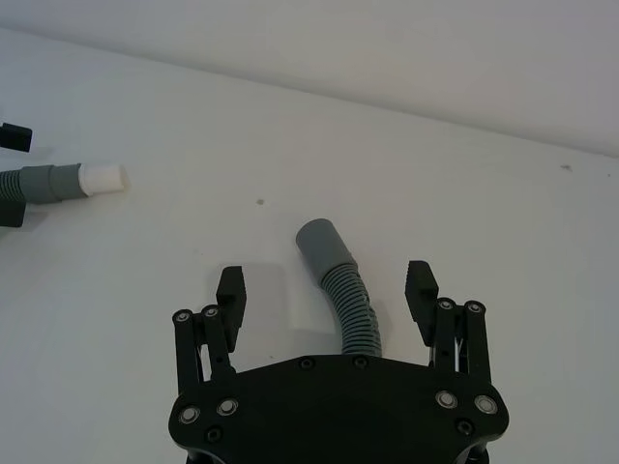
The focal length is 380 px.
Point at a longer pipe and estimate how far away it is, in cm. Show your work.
Pixel: (355, 309)
Edges: (327, 296), (363, 281)
Size in the image = sqrt((363 - 327)^2 + (296 - 281)^2) = 39 px
Actual size ≈ 2.2 cm
Depth = focal length * actual size / size in the image = 380 * 2.2 / 39 = 21.4 cm
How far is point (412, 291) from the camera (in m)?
0.17
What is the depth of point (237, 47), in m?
0.38
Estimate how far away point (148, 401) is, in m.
0.19
